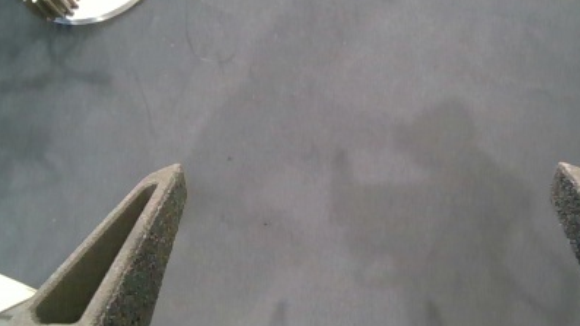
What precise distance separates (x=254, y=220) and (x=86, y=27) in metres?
0.224

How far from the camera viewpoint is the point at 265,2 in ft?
1.338

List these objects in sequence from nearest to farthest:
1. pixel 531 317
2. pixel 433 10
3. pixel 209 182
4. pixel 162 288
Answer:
pixel 531 317 → pixel 162 288 → pixel 209 182 → pixel 433 10

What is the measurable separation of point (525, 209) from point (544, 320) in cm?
7.8

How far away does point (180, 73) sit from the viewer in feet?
1.297

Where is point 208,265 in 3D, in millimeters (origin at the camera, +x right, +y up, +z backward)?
(-58, -74, -342)

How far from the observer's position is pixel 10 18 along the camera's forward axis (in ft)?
1.419

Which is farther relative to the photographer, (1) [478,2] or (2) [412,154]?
(1) [478,2]

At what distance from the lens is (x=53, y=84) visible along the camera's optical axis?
0.407 meters

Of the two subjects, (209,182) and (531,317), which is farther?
(209,182)

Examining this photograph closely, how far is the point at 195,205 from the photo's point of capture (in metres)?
0.358

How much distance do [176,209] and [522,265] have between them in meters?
0.277

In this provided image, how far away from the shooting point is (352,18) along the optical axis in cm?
39.3

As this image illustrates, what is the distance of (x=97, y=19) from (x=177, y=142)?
133 mm

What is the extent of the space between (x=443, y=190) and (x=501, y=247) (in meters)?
0.057

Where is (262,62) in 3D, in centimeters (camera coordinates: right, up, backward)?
(-2.1, 8.0, -39.0)

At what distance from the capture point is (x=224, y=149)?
36.9 centimetres

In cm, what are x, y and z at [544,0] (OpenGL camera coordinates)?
(20.6, 13.1, -37.9)

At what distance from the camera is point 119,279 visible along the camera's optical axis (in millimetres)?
88

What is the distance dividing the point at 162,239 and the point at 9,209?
0.320m

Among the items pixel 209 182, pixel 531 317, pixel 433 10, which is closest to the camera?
pixel 531 317

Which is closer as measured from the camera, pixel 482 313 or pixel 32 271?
pixel 482 313

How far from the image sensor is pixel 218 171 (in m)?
0.364
